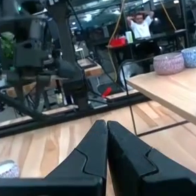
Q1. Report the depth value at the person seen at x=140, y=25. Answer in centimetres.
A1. 402.4 cm.

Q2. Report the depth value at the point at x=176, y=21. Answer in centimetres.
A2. 409.8 cm.

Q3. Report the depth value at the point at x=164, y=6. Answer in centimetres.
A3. 400.7 cm.

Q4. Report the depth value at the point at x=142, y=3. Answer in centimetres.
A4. 395.1 cm.

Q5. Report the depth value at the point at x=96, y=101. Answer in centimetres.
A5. 81.1 cm.

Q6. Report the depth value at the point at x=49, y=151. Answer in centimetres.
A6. 58.6 cm.

